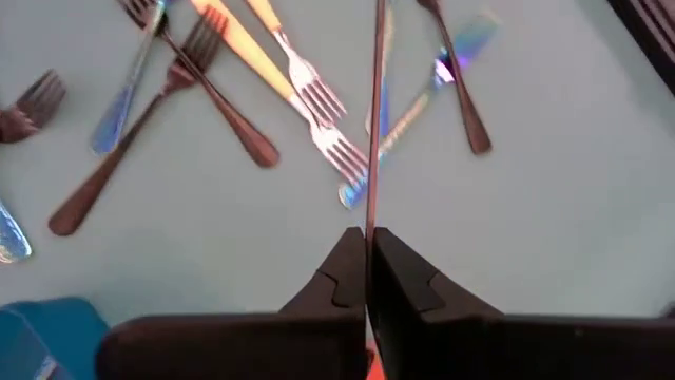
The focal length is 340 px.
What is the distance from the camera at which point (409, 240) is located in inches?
11.59

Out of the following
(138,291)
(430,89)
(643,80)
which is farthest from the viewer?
(643,80)

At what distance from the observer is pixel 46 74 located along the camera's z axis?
10.26 inches

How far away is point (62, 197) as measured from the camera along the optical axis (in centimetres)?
25.9

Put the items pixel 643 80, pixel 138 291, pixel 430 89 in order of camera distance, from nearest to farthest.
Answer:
pixel 138 291, pixel 430 89, pixel 643 80

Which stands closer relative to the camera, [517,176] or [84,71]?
[84,71]

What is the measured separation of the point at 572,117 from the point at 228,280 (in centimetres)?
34.6

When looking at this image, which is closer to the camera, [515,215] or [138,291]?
[138,291]

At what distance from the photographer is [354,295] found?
64 millimetres

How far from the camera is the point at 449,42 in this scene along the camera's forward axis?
0.308 m

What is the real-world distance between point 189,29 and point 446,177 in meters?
0.252

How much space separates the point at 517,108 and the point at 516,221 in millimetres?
105

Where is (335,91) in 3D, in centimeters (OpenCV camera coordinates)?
(-0.1, -8.4, 29.2)

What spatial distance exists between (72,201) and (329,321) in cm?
30.3

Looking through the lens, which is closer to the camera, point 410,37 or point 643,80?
point 410,37

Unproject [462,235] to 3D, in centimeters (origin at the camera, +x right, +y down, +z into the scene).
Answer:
(11.1, 4.1, 30.0)

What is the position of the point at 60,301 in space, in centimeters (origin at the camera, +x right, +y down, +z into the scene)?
(-19.3, 7.8, 23.5)

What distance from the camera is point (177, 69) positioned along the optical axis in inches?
10.83

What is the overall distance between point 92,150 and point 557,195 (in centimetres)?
40.2

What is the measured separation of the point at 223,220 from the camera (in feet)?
0.900

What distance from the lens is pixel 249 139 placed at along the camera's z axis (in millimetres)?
281

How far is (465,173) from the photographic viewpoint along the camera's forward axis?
304mm

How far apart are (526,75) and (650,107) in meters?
0.135
